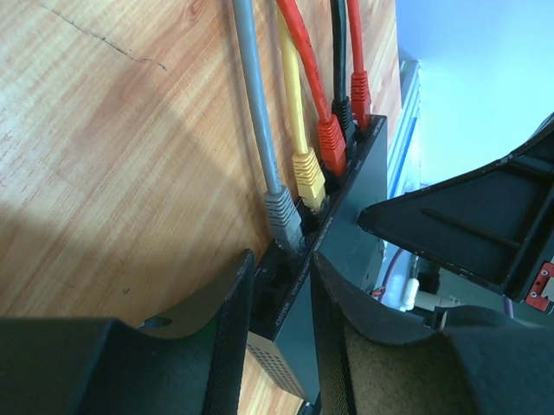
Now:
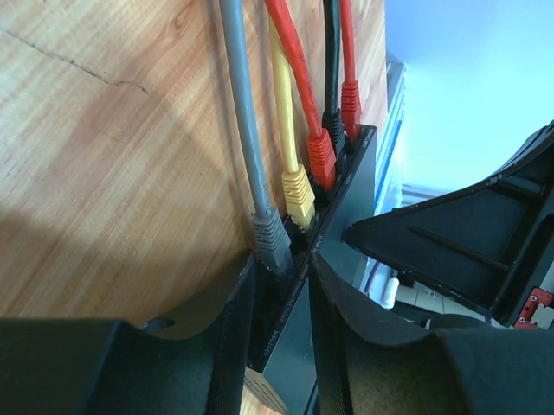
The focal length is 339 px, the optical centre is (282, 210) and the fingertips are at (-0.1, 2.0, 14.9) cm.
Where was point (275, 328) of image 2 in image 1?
[287, 300]
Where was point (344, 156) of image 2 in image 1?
[354, 143]
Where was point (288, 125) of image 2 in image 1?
[297, 108]
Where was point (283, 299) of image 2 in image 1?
[294, 275]
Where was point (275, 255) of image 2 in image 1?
[286, 231]
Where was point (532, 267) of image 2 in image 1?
[543, 243]
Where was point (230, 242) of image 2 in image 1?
[241, 224]
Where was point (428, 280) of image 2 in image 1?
[439, 260]
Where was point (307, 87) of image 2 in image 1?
[315, 72]
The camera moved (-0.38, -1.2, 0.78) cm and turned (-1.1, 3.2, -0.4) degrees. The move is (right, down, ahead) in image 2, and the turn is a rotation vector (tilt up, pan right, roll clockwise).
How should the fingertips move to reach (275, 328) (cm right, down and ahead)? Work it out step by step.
In image 1: (287, 300)
Lens distortion: small
Without the rotation = (287, 300) rotated by (1.1, -3.2, 0.4) degrees = (267, 293)
Parallax in y = 293 - 328 = -35 px
Pixels from centre = 293 - 210 = 83 px
Depth = (focal length × move down - pixels from centre × move ahead) / parallax = (339 × (-1.2) - 83 × 0.78) / (-35) = (-406.8 - 64.74) / (-35) = -471.54 / (-35) = 13.5 cm
Right of the camera = (x - centre x) × depth / focal length = (275 - 282) × 13.5 / 339 = -0.3 cm
Down from the camera = (y - centre y) × depth / focal length = (328 - 210) × 13.5 / 339 = 4.7 cm
Offset = (right, down, depth) - fingertips = (-0.3, 4.7, 13.5) - (-0.1, 2.0, 14.9) = (-0.2, 2.7, -1.4) cm
Would closing now pinch that exact spot? maybe
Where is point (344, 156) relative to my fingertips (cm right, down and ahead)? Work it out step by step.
In image 1: (354, 143)
Lens distortion: small
Without the rotation = (354, 143) rotated by (1.1, -3.2, 0.4) degrees = (335, 137)
Parallax in y = 137 - 156 = -19 px
Pixels from centre = 137 - 210 = -73 px
Depth = (focal length × move down - pixels from centre × move ahead) / parallax = (339 × (-1.2) - (-73) × 0.78) / (-19) = (-406.8 - (-56.94)) / (-19) = -349.86 / (-19) = 18.4 cm
Right of the camera = (x - centre x) × depth / focal length = (344 - 282) × 18.4 / 339 = 3.4 cm
Down from the camera = (y - centre y) × depth / focal length = (156 - 210) × 18.4 / 339 = -2.9 cm
Offset = (right, down, depth) - fingertips = (3.4, -2.9, 18.4) - (-0.1, 2.0, 14.9) = (3.5, -4.9, 3.5) cm
Would closing now pinch that exact spot? no
